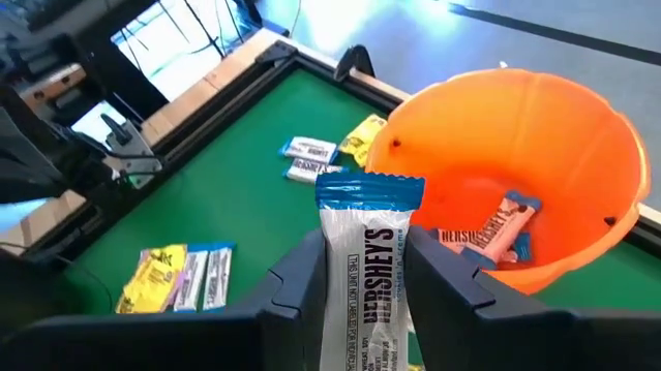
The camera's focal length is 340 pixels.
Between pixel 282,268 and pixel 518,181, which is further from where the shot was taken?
Pixel 518,181
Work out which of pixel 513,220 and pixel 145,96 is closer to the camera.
Pixel 513,220
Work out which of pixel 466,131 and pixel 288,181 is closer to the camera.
Pixel 466,131
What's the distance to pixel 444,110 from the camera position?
Approx. 29.7 centimetres
